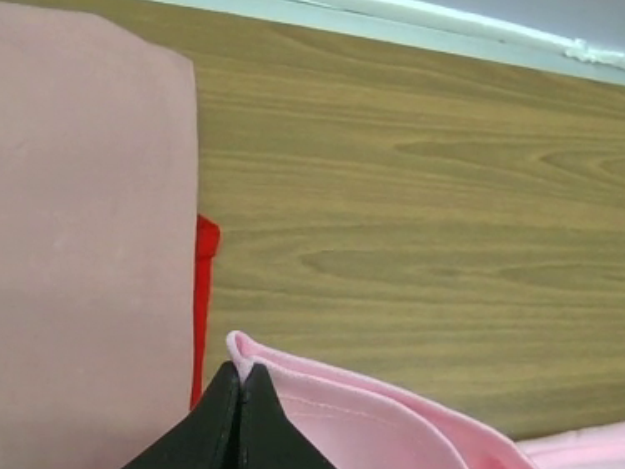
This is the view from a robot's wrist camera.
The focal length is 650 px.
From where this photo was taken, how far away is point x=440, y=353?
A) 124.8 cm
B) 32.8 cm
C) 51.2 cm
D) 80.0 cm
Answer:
B)
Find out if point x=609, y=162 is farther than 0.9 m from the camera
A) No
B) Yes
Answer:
A)
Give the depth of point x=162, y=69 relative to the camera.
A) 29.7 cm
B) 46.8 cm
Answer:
A)
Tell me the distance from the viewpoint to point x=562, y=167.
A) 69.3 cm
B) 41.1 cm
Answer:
B)
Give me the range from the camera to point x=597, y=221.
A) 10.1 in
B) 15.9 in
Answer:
B)
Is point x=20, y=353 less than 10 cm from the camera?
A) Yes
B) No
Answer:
B)
